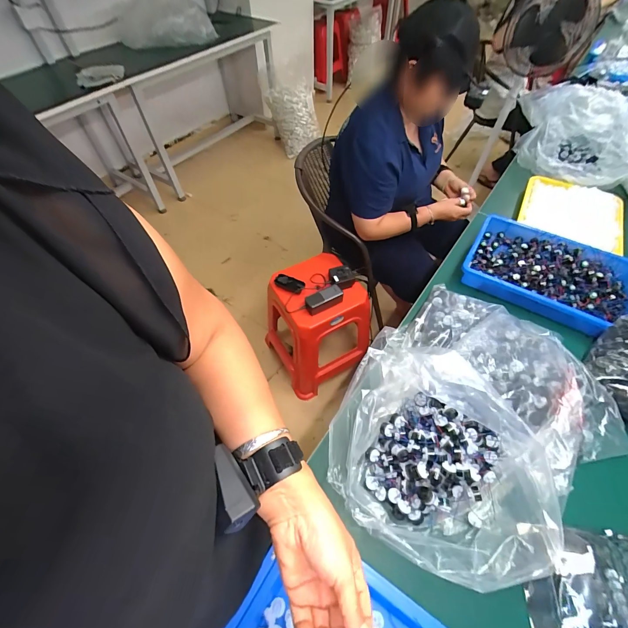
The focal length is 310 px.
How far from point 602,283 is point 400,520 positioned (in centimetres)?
70.3

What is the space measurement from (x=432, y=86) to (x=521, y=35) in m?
1.466

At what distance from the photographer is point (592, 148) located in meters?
1.182

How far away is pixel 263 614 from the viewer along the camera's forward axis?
0.443 metres

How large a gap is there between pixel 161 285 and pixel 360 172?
3.080 ft

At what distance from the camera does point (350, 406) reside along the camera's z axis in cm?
57.8

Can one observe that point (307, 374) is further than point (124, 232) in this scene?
Yes

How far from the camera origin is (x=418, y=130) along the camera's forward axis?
1.130m

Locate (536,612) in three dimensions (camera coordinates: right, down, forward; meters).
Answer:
(0.322, 0.431, 0.454)

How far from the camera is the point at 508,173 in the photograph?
1195 mm

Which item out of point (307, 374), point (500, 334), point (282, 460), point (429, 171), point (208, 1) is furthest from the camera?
point (208, 1)

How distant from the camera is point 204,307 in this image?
12.95 inches

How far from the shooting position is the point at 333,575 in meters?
0.267

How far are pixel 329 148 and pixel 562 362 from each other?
119.2 cm

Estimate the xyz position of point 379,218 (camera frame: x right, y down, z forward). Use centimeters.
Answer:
(22.1, -32.1, 105.8)

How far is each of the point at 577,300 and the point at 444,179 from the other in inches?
28.39

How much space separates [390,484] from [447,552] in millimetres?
116

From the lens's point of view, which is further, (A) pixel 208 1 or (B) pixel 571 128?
(A) pixel 208 1

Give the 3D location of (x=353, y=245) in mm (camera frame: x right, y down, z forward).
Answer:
(153, -264, 1208)

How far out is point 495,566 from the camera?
0.445 meters

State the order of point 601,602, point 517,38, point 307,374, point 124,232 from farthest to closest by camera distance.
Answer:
1. point 517,38
2. point 307,374
3. point 601,602
4. point 124,232

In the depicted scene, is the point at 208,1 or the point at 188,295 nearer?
the point at 188,295

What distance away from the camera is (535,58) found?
1533 mm
